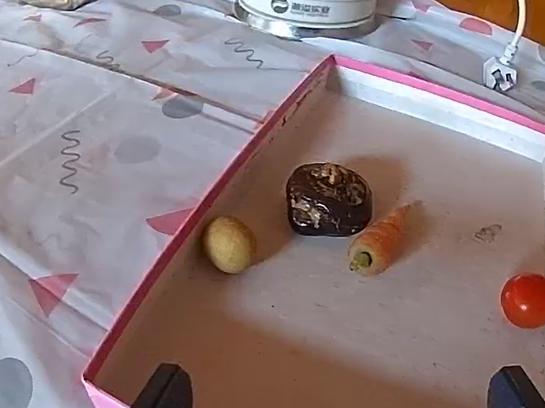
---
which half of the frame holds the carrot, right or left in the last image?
right
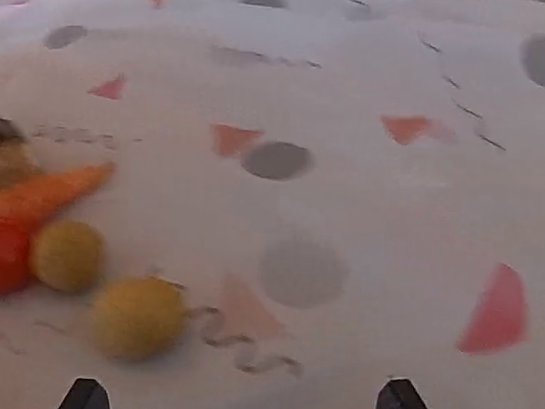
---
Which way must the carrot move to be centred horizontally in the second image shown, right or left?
right
